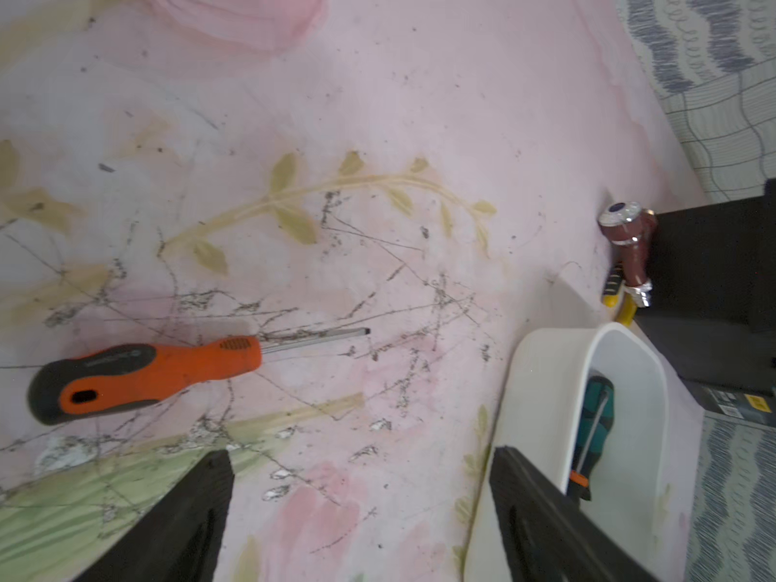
jaw tip to the box near (551, 363) distance	0.209 metres
the orange screwdriver near (153, 370) separation from fingertips	0.095 metres
